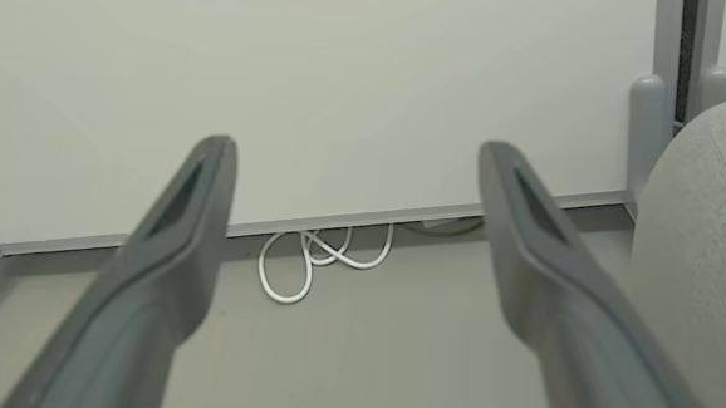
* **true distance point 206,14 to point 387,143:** 27.3 centimeters
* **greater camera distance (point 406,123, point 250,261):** point 250,261
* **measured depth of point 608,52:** 69.4 centimeters
